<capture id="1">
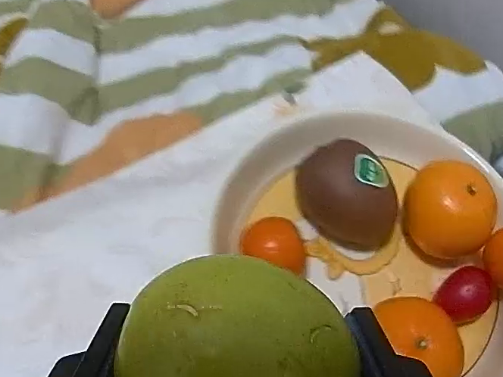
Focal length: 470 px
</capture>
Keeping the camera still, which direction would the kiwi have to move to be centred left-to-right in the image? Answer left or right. left
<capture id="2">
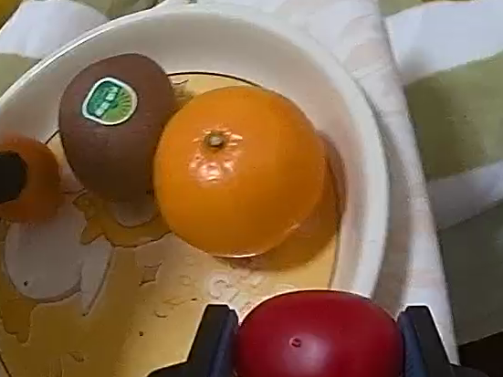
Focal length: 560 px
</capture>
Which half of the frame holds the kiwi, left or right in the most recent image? left
